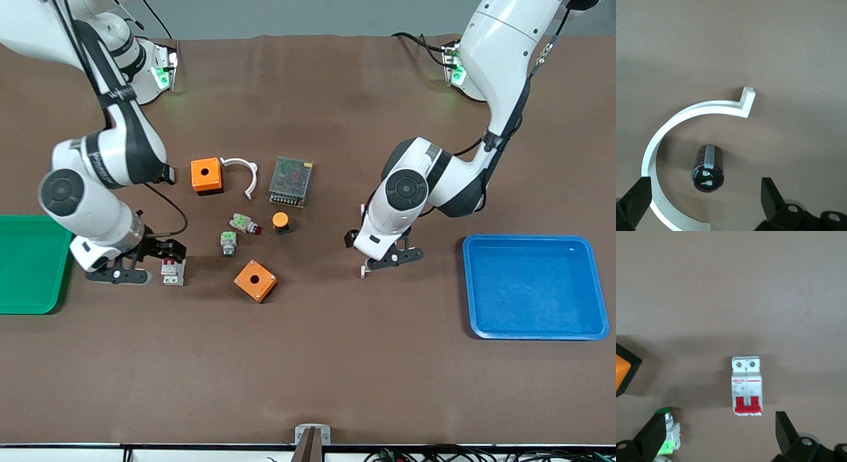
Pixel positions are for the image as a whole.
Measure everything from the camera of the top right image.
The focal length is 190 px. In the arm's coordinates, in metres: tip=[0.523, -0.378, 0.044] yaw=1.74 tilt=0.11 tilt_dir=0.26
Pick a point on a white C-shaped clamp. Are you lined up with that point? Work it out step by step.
White C-shaped clamp: pixel (677, 120)
Where the gripper would land: (706, 186)
Gap right in the picture ~ -0.026 m
Gap up in the picture ~ 0.057 m
Picture right, in the arm's axes = (cos(yaw), sin(yaw)) = (cos(1.74), sin(1.74)) = (-0.168, 0.986)
Picture up, in the arm's axes = (-sin(yaw), cos(yaw)) = (-0.986, -0.168)
Move = gap right * picture right + gap up * picture up = -0.026 * (-0.168, 0.986) + 0.057 * (-0.986, -0.168) = (-0.052, -0.035) m
New position = tip + move = (0.523, -0.378) + (-0.052, -0.035) = (0.471, -0.413) m
Length of the move = sqrt((-0.052)**2 + (-0.035)**2) = 0.063 m
Lined up (within 0.02 m)? 0.063 >= 0.02, so no
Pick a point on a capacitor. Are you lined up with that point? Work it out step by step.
Capacitor: pixel (707, 168)
Where the gripper would land: (706, 186)
Gap right in the picture ~ 0.002 m
Gap up in the picture ~ 0.019 m
Picture right, in the arm's axes = (cos(yaw), sin(yaw)) = (cos(1.74), sin(1.74)) = (-0.168, 0.986)
Picture up, in the arm's axes = (-sin(yaw), cos(yaw)) = (-0.986, -0.168)
Move = gap right * picture right + gap up * picture up = 0.002 * (-0.168, 0.986) + 0.019 * (-0.986, -0.168) = (-0.019, -0.001) m
New position = tip + move = (0.523, -0.378) + (-0.019, -0.001) = (0.504, -0.379) m
Length of the move = sqrt((-0.019)**2 + (-0.001)**2) = 0.019 m
Lined up (within 0.02 m)? 0.019 < 0.02, so yes
